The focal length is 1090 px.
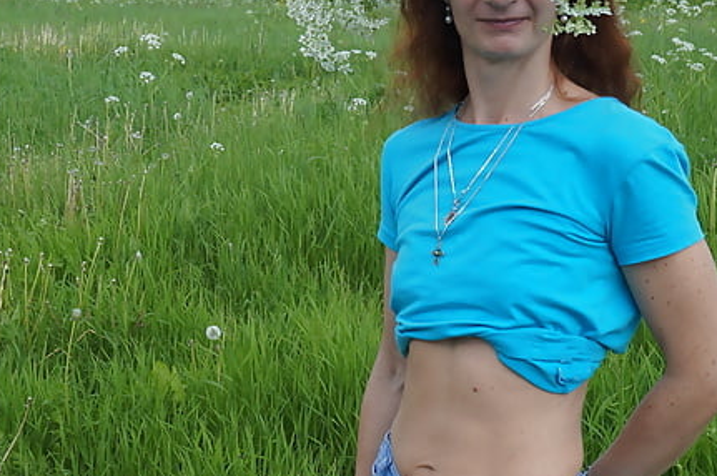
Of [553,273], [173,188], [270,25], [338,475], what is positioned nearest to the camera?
[553,273]

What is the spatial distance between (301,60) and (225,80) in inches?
47.0

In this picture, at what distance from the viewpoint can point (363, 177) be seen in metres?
5.33

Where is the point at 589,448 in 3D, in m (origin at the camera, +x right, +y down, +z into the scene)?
(0.69, 0.63, 3.34)

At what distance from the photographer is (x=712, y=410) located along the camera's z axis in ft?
5.66

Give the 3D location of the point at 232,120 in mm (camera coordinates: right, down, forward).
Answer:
(-815, -756, 6976)

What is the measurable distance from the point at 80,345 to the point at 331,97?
3.82 meters

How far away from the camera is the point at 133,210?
17.1 feet

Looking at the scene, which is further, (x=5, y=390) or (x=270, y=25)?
(x=270, y=25)

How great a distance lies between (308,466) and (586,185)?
1.82 metres

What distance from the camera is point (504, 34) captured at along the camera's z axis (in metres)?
1.82

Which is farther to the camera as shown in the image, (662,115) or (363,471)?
(662,115)

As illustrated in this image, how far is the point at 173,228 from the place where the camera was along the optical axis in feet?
16.6

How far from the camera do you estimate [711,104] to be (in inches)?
252

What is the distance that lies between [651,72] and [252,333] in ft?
14.2

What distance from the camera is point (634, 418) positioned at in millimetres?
1797

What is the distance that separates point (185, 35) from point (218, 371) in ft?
27.4

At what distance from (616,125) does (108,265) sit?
340 cm

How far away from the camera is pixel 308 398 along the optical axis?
364 centimetres

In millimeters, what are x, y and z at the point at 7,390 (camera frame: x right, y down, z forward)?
(-1226, 529, 3804)

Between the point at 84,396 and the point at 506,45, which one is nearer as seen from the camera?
the point at 506,45

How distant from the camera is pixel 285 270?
15.5 feet

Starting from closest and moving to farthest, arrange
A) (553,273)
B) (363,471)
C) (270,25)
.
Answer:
(553,273)
(363,471)
(270,25)
